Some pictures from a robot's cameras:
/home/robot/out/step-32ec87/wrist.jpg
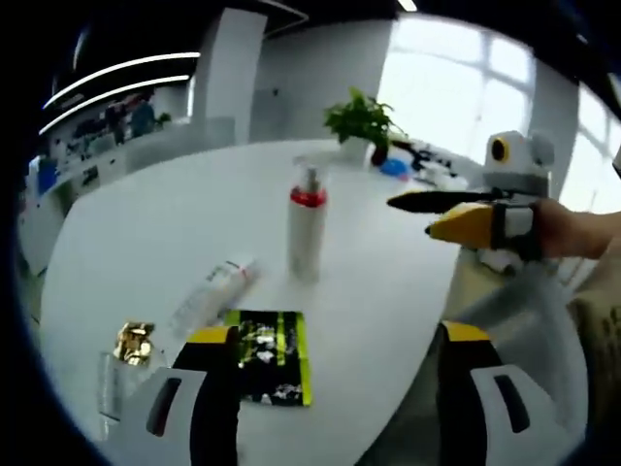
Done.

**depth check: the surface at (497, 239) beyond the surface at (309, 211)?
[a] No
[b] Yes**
[a] No

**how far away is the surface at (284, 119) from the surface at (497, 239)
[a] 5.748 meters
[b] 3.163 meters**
[b] 3.163 meters

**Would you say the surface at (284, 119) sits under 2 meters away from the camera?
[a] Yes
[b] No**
[b] No

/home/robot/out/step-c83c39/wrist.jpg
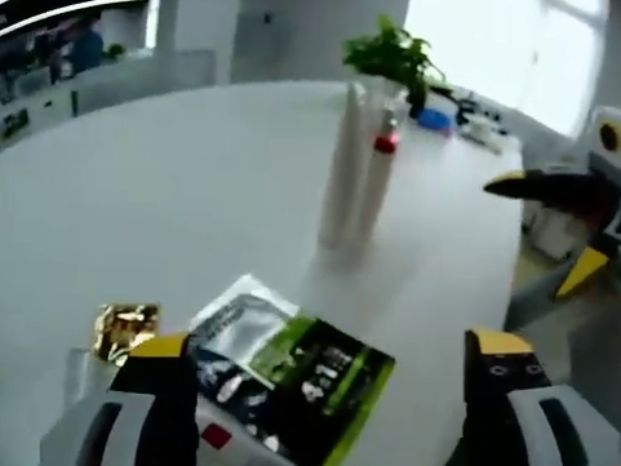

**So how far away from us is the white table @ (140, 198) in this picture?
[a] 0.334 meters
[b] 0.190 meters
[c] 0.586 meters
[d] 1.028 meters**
[a] 0.334 meters

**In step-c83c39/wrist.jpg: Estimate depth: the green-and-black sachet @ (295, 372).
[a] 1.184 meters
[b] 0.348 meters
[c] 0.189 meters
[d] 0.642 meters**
[c] 0.189 meters

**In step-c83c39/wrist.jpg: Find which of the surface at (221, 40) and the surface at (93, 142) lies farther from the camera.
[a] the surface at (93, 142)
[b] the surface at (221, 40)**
[b] the surface at (221, 40)

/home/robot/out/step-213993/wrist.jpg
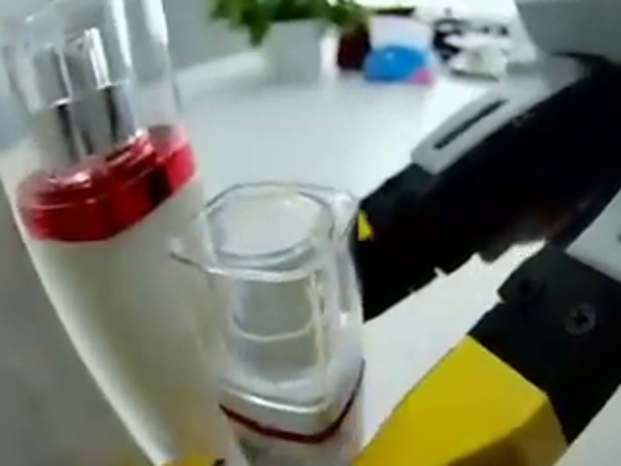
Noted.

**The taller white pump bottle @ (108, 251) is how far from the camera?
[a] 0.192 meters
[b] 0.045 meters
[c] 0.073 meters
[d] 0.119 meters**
[c] 0.073 meters

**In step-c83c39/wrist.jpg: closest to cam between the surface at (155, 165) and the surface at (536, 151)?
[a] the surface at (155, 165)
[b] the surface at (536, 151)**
[a] the surface at (155, 165)

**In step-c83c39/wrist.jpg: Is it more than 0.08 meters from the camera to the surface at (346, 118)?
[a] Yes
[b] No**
[a] Yes

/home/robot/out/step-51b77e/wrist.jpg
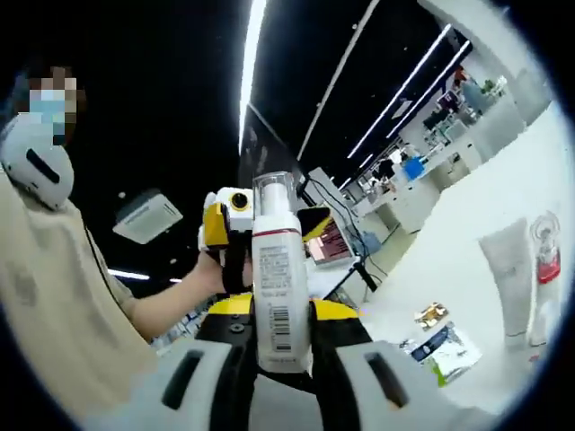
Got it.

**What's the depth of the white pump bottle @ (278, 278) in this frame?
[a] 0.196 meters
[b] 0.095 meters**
[b] 0.095 meters

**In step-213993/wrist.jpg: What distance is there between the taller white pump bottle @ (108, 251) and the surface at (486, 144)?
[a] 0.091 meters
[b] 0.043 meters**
[a] 0.091 meters

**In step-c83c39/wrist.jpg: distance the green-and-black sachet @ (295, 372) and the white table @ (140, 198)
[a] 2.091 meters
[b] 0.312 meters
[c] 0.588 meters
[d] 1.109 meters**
[b] 0.312 meters

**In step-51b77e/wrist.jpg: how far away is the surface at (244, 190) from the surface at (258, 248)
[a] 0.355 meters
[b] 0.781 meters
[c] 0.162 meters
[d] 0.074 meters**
[c] 0.162 meters

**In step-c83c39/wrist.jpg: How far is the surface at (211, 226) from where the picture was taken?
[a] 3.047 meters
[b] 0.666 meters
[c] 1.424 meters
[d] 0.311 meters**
[d] 0.311 meters

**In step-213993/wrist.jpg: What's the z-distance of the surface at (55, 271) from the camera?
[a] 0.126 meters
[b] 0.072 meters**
[b] 0.072 meters

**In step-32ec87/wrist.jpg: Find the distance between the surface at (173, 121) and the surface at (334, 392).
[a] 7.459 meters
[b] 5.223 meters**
[b] 5.223 meters

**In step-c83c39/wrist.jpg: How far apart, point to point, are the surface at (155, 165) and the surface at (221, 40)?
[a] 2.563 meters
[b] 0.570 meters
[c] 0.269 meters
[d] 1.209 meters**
[a] 2.563 meters

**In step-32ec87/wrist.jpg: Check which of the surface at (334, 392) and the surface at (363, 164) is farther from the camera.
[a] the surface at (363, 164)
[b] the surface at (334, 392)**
[a] the surface at (363, 164)

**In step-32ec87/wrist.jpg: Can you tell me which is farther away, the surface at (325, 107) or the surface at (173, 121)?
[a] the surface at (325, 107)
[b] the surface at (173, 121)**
[b] the surface at (173, 121)

